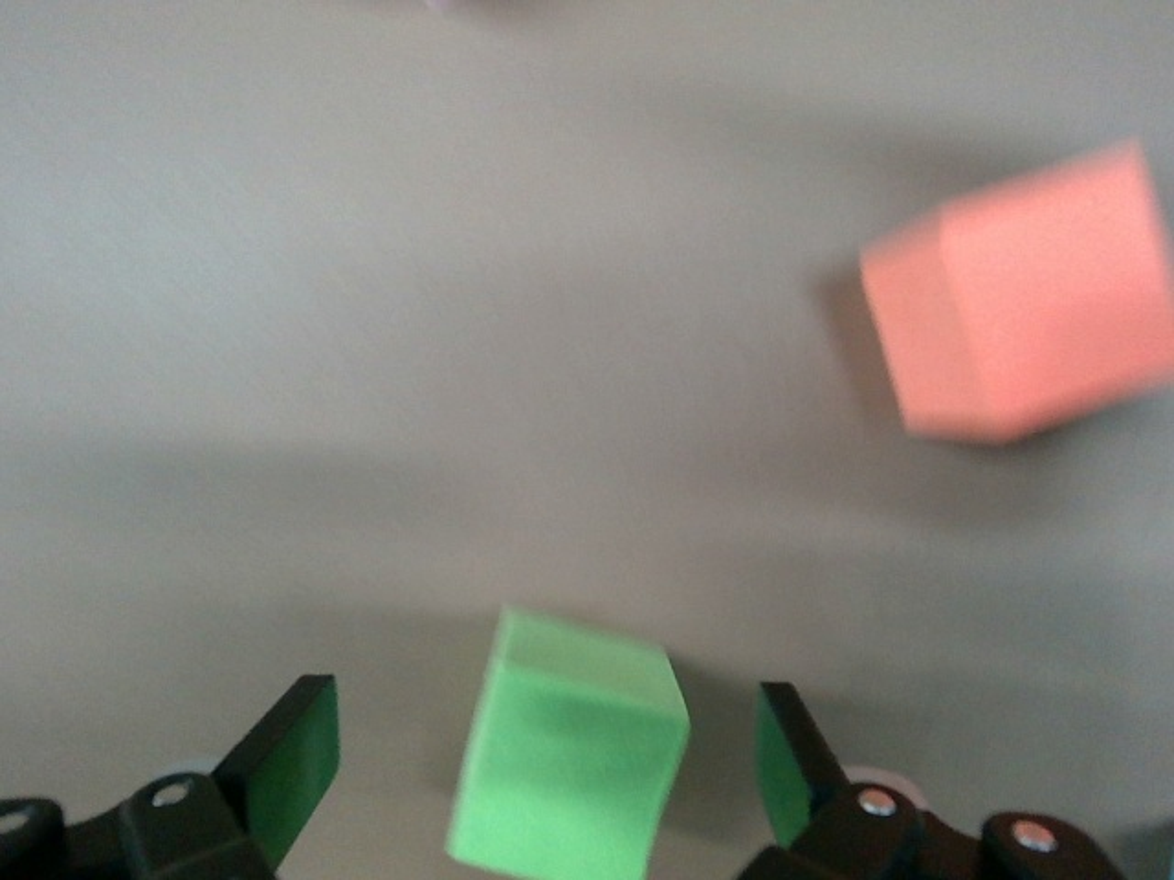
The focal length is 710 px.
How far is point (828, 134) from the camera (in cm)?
25.4
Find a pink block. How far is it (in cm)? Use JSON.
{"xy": [1020, 303], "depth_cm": 19.5}
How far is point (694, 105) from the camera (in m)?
0.25
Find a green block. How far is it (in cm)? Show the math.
Location: (580, 725)
Edge pixels: (472, 731), (669, 783)
Apparent size = √((669 - 472)² + (783 - 731)²) = 204 px
Real size ≈ 5.9 cm
Distance = focal length × real size / apparent size = 710 × 5.9 / 204 = 20.5 cm
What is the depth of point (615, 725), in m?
0.20
